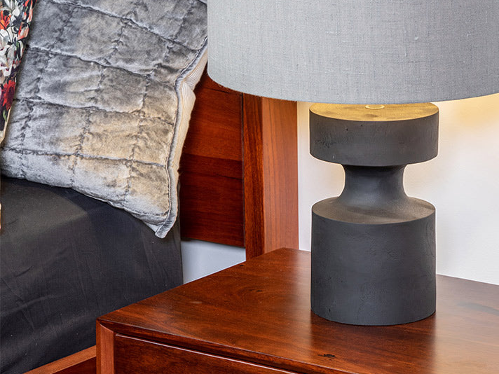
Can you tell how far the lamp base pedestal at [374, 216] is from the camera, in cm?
Close to 205.1 cm.
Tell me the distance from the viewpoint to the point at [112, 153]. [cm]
Somewhere near 246.8 cm.
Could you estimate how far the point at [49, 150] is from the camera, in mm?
The depth is 2478 mm.
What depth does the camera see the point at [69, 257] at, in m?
Its depth is about 2.428 m.
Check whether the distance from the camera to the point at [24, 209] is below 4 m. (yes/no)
Yes.
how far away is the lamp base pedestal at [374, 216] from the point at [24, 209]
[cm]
~59.4 cm
